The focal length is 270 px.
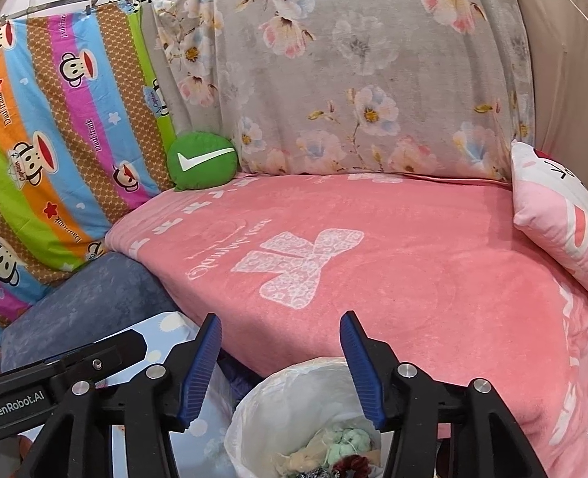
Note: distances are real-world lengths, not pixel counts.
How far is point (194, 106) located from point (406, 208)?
1.073 meters

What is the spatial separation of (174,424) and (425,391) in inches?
3.06

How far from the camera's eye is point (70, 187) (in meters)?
0.788

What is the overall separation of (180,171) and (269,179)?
1.524ft

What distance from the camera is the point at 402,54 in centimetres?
61.7

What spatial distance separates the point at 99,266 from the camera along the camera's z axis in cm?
87.9

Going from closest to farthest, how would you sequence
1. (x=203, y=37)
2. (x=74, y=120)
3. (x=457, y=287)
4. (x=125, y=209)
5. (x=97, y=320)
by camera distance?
(x=457, y=287) < (x=97, y=320) < (x=74, y=120) < (x=203, y=37) < (x=125, y=209)

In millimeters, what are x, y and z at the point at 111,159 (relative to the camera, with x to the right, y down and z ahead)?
(-782, -356, 931)

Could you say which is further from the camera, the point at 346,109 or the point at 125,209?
the point at 125,209

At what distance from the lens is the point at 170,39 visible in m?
0.901

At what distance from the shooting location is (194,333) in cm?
54.5

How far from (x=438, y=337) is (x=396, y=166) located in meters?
0.682

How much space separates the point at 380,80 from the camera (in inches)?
27.85

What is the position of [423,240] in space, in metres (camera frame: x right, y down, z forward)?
(0.282, 0.002, 0.541)

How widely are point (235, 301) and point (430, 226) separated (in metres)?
0.471

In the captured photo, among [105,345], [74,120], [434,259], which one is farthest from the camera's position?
[74,120]

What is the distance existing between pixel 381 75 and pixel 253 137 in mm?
627

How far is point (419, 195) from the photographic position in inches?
28.66

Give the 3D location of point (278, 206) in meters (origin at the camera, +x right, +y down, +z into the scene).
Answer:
(-0.049, -0.104, 0.853)

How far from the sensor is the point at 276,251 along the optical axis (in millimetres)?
623

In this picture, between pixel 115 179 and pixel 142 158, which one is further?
pixel 142 158

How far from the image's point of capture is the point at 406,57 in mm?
618
